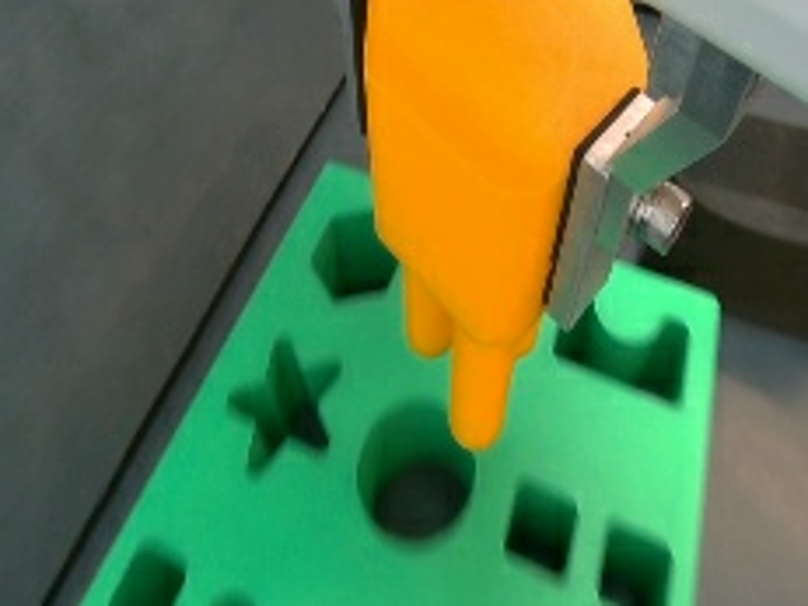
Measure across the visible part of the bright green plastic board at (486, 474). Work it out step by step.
Actual size: about 23.6 cm
Edges: (170, 448), (700, 493)
Size in pixels = sqrt((700 - 170)^2 + (493 - 448)^2) = 532 px
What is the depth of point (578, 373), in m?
0.261
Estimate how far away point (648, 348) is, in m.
0.276
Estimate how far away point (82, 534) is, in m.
0.283
